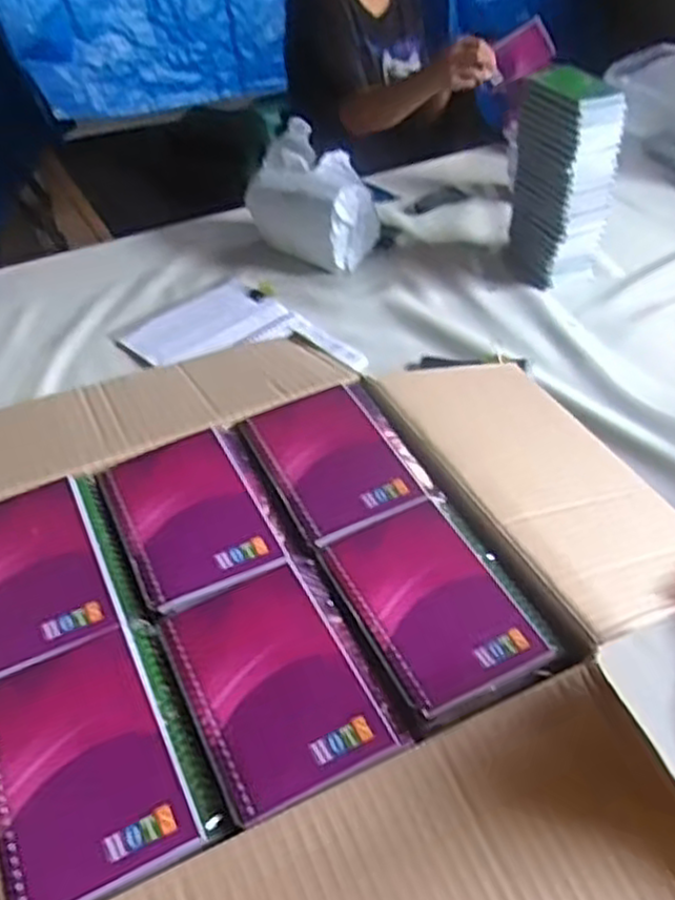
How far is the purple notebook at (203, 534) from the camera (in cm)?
48.3
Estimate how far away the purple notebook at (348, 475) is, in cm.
50.6
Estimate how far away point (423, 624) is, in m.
0.424
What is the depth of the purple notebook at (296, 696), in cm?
39.2
